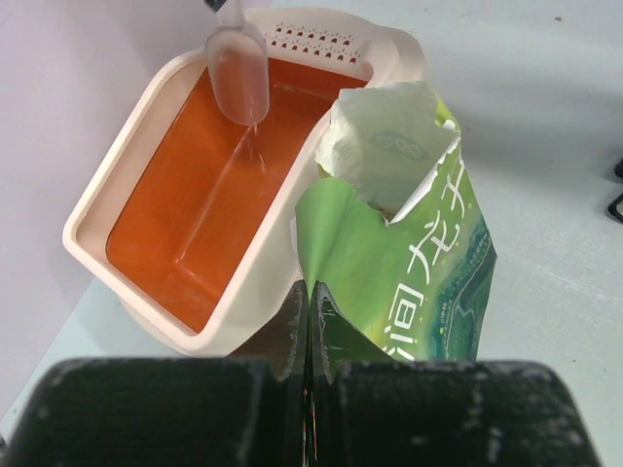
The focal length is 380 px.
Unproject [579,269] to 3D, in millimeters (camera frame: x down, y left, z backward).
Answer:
(32, -251, -357)

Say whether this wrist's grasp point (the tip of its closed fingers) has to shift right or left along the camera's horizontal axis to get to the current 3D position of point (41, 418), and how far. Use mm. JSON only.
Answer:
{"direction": "left", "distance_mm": 21}

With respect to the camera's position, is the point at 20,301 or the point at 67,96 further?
the point at 20,301

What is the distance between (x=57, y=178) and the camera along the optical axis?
50.0 cm

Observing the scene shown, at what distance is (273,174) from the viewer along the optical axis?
51.9 centimetres

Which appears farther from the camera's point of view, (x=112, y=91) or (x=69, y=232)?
(x=112, y=91)

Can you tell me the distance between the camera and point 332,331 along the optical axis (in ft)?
0.309

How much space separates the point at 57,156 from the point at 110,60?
140mm

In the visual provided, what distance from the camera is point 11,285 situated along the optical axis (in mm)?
517

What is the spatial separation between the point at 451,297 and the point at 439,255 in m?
0.045

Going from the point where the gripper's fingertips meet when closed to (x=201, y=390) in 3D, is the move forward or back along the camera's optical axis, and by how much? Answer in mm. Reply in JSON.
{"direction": "back", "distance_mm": 117}

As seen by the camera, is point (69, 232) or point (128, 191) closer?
point (69, 232)

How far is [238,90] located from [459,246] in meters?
0.267

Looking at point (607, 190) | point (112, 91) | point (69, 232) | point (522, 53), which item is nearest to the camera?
point (607, 190)

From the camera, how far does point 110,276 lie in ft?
1.194

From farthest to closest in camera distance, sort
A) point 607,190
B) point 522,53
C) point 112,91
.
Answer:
point 112,91
point 522,53
point 607,190

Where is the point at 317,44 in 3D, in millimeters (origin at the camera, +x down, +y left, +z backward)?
(-212, -3, -417)

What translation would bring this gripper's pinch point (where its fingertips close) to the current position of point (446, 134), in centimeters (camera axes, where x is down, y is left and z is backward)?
(-7.1, -7.1, -5.0)

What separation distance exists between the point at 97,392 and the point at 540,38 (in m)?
0.541

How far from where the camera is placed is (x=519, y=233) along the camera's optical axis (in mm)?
385

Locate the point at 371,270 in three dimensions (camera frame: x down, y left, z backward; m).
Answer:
(0.017, -0.027, -0.183)

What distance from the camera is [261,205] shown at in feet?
1.686

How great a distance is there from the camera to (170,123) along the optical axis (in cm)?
46.6

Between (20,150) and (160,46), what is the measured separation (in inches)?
8.79

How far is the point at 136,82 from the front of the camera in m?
0.520

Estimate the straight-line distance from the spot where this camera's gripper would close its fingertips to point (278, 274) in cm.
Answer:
19.3

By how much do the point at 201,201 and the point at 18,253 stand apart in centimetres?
24.9
